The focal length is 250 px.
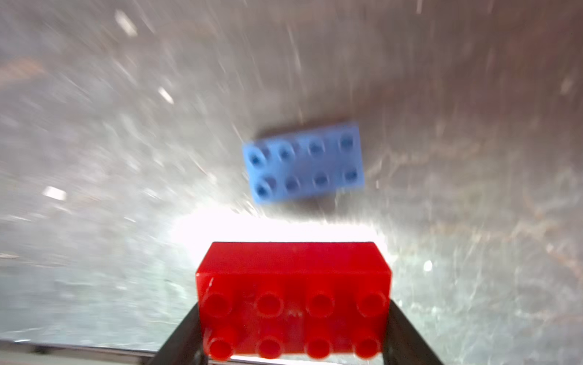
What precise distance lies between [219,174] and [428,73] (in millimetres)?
138

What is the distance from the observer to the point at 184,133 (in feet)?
0.510

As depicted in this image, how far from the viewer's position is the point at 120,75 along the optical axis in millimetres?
151

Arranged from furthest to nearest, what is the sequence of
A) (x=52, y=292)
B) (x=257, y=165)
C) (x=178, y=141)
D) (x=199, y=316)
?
(x=52, y=292), (x=178, y=141), (x=257, y=165), (x=199, y=316)

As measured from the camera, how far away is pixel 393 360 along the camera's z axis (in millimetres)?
83

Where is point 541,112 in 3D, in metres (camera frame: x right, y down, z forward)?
(0.146, -0.038, 0.140)

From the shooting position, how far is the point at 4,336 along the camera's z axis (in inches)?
7.68

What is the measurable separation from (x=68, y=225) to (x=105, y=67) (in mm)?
103

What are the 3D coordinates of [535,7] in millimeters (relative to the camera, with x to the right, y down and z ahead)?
(134, -89, 130)

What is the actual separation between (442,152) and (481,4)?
0.254 feet

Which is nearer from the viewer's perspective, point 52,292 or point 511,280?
point 511,280

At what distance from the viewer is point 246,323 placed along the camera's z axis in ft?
0.272

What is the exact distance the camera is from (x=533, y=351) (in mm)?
170

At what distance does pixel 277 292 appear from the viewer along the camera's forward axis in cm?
7.9

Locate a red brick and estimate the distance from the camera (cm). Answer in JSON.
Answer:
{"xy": [292, 277], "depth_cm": 8.0}

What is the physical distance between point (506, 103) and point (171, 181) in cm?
20.9

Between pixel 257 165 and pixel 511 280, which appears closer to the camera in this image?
pixel 257 165

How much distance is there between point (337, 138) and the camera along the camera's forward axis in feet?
0.428
